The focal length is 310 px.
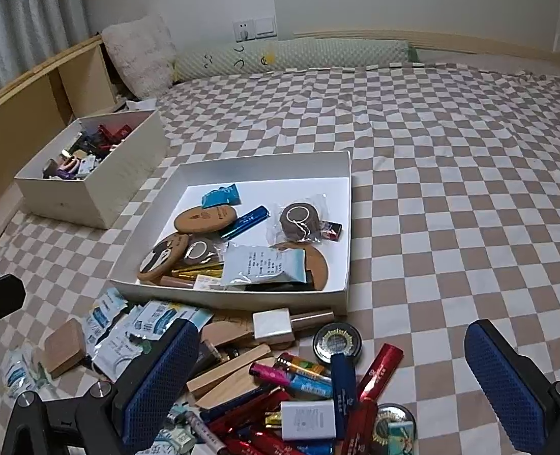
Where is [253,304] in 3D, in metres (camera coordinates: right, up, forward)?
(-0.030, -0.081, 0.327)

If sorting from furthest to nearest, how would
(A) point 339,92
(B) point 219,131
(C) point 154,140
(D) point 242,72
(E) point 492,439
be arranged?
(D) point 242,72 → (A) point 339,92 → (B) point 219,131 → (C) point 154,140 → (E) point 492,439

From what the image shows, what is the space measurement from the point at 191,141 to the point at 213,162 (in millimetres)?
200

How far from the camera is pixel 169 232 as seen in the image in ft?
1.630

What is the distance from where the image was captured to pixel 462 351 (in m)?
0.260

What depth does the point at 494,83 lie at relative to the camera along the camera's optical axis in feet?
2.417

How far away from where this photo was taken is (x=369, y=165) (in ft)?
1.724

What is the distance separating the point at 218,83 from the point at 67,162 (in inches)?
23.59

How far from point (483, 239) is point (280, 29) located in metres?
1.083

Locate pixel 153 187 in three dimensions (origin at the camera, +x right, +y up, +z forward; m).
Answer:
(-0.265, 0.082, 0.615)

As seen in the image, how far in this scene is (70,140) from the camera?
68.7 centimetres

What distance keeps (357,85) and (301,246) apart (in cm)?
63.8

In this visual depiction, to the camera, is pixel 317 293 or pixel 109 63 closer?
pixel 317 293

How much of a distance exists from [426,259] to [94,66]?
118.9cm

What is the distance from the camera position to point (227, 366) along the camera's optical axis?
0.295 m

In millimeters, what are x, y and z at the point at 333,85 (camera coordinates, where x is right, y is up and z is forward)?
(144, 418, 846)

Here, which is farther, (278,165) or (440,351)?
(278,165)

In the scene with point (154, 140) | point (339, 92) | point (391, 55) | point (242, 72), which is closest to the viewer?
point (154, 140)

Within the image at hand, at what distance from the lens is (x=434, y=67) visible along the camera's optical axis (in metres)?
0.852

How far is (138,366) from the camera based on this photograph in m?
0.082

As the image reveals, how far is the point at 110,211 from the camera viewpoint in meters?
0.541

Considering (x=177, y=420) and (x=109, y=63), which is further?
(x=109, y=63)

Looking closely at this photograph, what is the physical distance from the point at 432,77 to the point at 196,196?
30.43 inches
